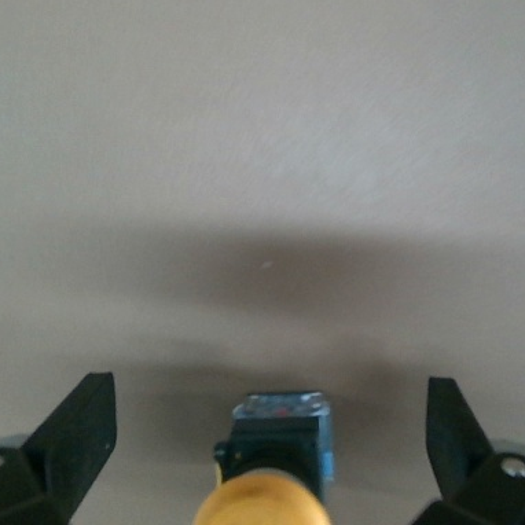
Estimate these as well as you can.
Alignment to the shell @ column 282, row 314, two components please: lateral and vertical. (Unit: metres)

This photo doesn't show any shell.

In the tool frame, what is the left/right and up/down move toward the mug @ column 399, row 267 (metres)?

This photo doesn't show any mug.

